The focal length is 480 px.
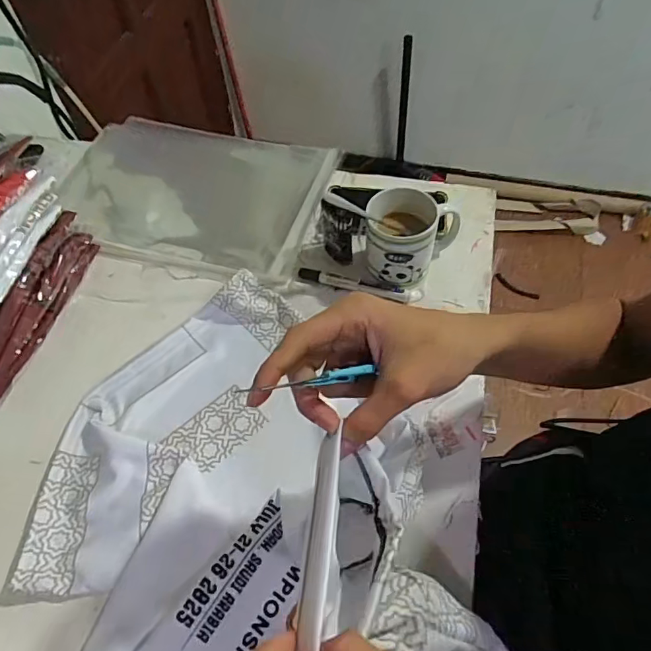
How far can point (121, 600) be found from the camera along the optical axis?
1.388 feet

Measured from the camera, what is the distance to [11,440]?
1.705ft

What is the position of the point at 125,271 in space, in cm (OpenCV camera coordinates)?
(-26.1, -7.0, 63.3)

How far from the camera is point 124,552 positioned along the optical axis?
0.447 metres

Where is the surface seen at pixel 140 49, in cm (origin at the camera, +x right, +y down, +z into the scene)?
(-60.5, -90.6, 158.7)

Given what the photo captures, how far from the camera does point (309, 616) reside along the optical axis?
0.229m

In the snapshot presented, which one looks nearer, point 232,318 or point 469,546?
point 469,546

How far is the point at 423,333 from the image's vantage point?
11.05 inches

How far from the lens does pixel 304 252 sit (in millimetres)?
639

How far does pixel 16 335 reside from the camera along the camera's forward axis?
542 mm

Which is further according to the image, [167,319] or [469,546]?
[167,319]

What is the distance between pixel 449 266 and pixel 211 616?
464 mm

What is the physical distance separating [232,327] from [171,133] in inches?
15.84

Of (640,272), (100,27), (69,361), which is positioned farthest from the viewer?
(640,272)

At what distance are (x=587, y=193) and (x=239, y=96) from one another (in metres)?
1.323

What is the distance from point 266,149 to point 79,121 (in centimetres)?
34.1

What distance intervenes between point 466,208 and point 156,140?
0.529m

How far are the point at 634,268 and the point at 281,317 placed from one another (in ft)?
5.298

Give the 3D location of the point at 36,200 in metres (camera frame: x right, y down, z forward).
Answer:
(-0.328, -0.142, 0.550)

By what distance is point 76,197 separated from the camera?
847mm

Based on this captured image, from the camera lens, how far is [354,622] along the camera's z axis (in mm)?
316

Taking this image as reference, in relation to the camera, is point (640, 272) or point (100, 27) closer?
point (100, 27)

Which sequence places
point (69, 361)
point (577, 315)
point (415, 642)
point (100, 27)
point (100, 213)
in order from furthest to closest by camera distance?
point (100, 27) > point (100, 213) > point (69, 361) > point (577, 315) > point (415, 642)
